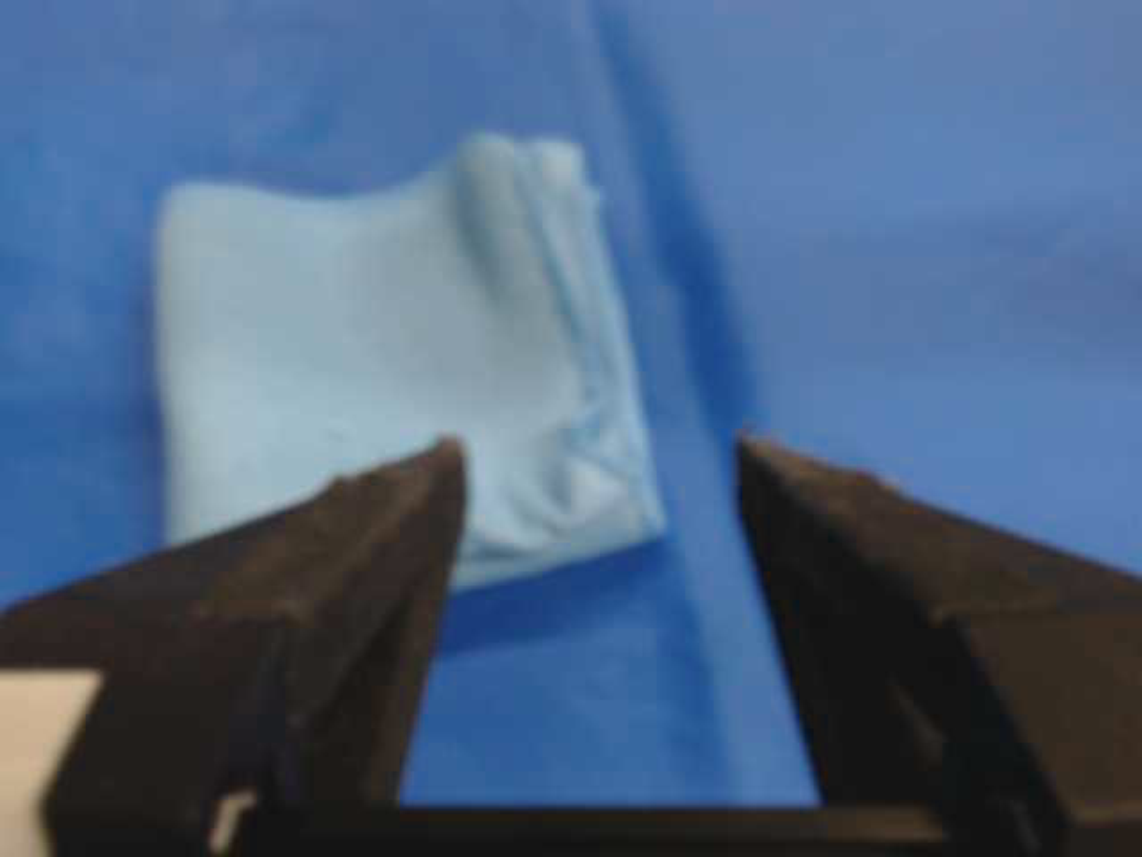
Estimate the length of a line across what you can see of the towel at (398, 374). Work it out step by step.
Actual size ≈ 14.0 cm
Edge pixels: (163, 413), (628, 336)
Size in the image = sqrt((628 - 163)^2 + (413 - 336)^2) = 471 px
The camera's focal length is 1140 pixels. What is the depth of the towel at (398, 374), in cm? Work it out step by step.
Distance = focal length * actual size / size in the image = 1140 * 14.0 / 471 = 33.9 cm
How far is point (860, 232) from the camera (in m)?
0.373
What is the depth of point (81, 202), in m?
0.408
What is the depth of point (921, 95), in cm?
39.9
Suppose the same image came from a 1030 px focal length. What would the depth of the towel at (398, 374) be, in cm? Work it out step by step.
Distance = focal length * actual size / size in the image = 1030 * 14.0 / 471 = 30.6 cm
